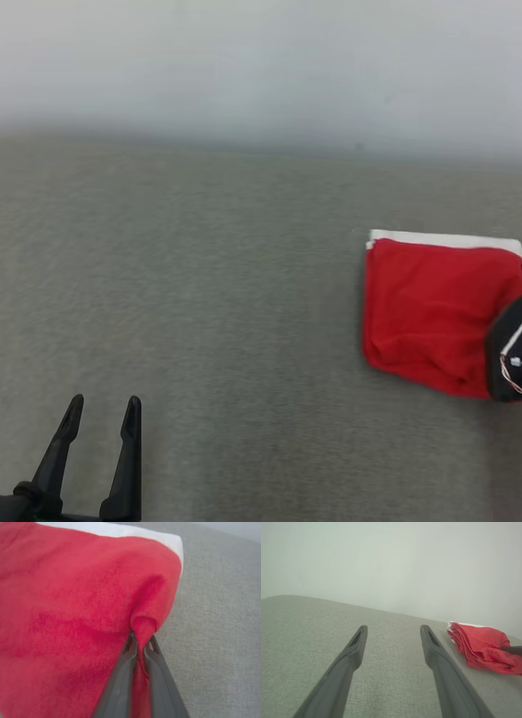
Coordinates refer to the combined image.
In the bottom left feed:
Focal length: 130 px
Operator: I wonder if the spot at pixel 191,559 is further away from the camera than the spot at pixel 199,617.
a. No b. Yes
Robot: b
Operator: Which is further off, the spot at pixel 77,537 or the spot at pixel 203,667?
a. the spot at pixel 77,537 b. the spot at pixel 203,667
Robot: a
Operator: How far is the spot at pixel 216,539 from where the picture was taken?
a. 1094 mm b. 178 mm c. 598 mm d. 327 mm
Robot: b
